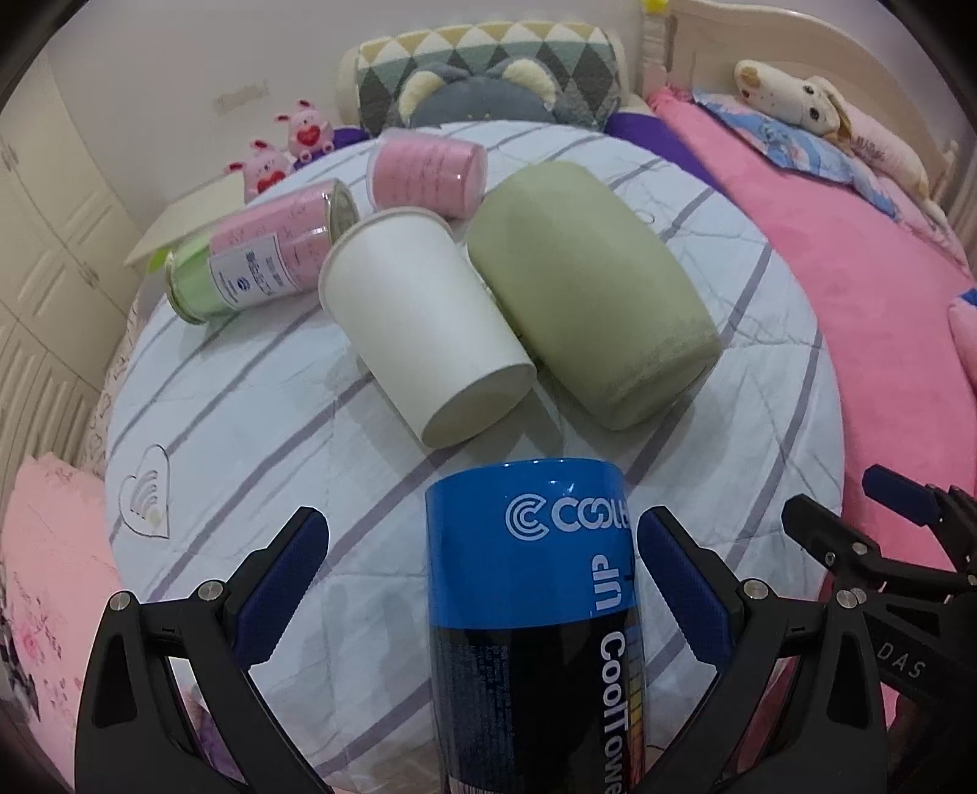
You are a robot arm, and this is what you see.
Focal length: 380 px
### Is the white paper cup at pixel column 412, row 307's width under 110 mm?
yes

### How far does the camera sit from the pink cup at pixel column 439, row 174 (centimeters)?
20.6 cm

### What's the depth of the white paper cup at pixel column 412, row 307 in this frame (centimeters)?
13.3 cm

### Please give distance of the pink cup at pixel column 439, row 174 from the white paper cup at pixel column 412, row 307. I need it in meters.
0.130 m

